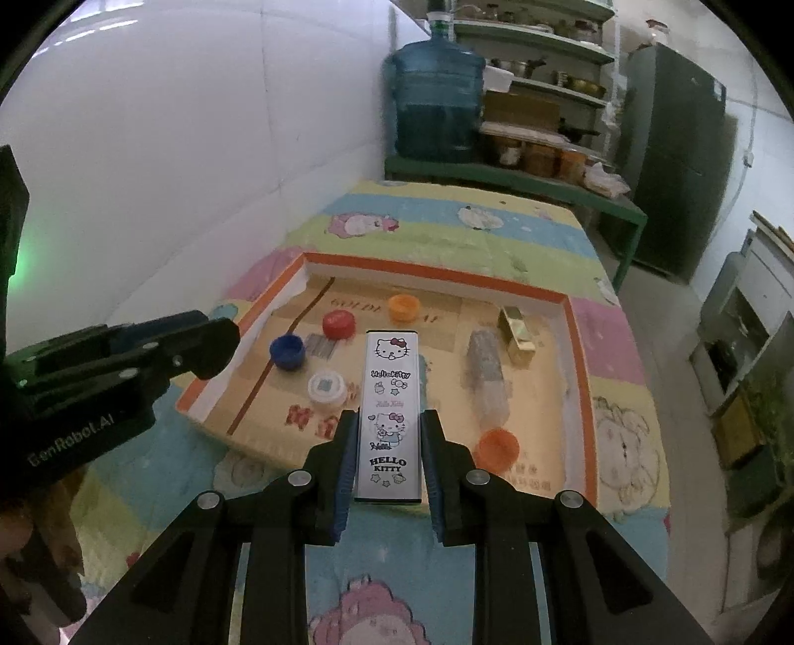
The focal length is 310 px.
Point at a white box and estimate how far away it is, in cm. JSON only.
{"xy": [390, 460], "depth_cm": 10.9}
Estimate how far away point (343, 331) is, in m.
0.268
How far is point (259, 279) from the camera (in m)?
0.361
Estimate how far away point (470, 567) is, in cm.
14.4
